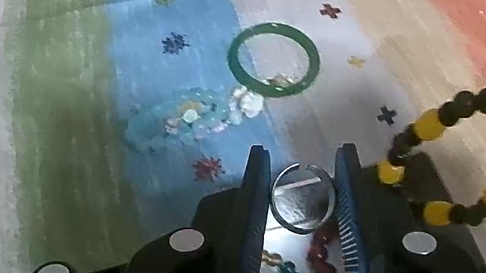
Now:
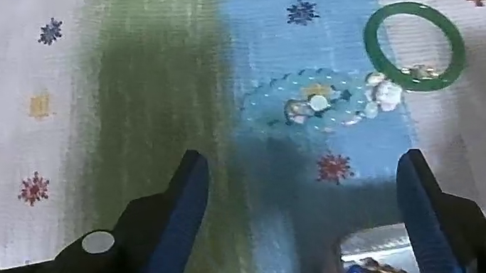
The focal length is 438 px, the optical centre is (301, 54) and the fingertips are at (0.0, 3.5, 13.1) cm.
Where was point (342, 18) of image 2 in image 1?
[209, 43]
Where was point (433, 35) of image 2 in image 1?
[291, 48]
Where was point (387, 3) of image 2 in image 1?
[248, 26]
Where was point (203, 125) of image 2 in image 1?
[97, 145]
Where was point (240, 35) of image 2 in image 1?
[124, 69]
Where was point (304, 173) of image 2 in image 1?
[182, 176]
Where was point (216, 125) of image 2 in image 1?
[108, 144]
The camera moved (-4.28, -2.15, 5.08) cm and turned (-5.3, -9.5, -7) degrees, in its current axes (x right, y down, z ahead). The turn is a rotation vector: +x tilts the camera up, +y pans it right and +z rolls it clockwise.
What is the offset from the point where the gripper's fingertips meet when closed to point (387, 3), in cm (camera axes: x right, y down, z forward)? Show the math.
Match in image 1: (248, 26)
Lens distortion: small
Corrected for the turn = (248, 26) rotated by (5.3, 9.5, 7) degrees = (327, -17)
Disparity in x = 327 - 387 = -60 px
Pixels from centre = 327 - 301 = 26 px
Depth = (focal length × move right - pixels from centre × move ahead) / disparity = (438 × (-4.28) - 26 × 5.08) / (-60) = (-1874.64 - 132.08) / (-60) = -2006.72 / (-60) = 33.4 cm
Right of the camera ≈ 6.7 cm
Down from the camera ≈ -3.9 cm
Offset = (right, down, depth) - fingertips = (6.7, -3.9, 33.4) - (0.0, 3.5, 13.1) = (6.7, -7.4, 20.3) cm
Would the fingertips close on that exact spot? no
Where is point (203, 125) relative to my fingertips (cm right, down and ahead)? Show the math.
Match in image 1: (97, 145)
Lens distortion: too large to triangulate
Estimated depth ≈ 26.0 cm
Right of the camera ≈ -6.0 cm
Down from the camera ≈ 4.4 cm
Offset = (right, down, depth) - fingertips = (-6.0, 4.4, 26.0) - (0.0, 3.5, 13.1) = (-6.0, 0.9, 12.9) cm
Would the fingertips close on that exact spot? no
